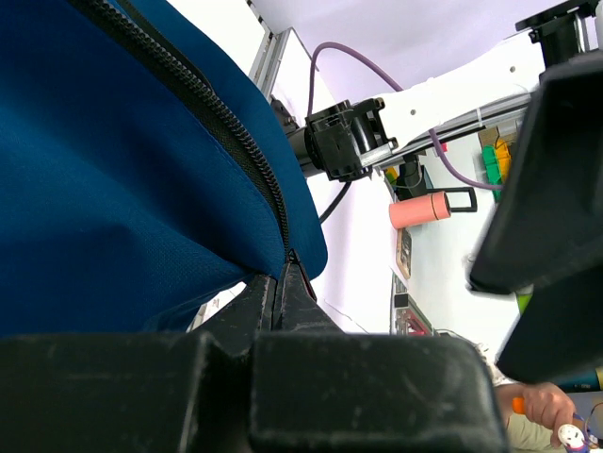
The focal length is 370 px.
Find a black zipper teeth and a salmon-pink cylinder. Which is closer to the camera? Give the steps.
Black zipper teeth: pixel (227, 118), depth ≈ 11.7 cm
Salmon-pink cylinder: pixel (428, 208), depth ≈ 86.4 cm
Compare the depths: 11.7 < 86.4
Answer: black zipper teeth
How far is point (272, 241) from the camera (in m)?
0.133
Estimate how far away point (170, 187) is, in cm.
14.0
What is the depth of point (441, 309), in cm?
196.0
